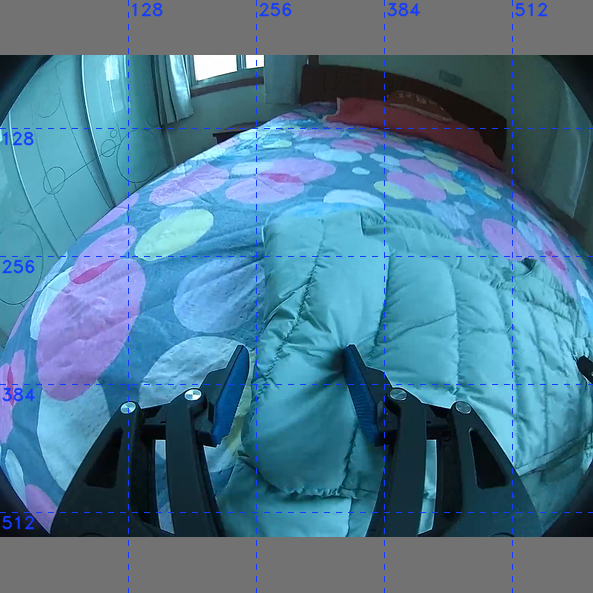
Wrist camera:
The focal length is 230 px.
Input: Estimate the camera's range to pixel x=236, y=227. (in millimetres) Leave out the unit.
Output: 231
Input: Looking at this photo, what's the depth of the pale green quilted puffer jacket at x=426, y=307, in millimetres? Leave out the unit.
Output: 122
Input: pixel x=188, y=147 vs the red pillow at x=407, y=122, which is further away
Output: pixel x=188, y=147
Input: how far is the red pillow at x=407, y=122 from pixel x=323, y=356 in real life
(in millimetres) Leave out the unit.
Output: 1211
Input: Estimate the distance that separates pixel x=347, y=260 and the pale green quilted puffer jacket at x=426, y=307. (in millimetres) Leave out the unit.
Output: 57
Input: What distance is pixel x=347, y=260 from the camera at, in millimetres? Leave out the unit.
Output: 137
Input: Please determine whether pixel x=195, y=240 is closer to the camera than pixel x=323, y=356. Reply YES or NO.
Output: NO.
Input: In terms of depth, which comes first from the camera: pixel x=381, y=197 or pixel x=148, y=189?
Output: pixel x=381, y=197
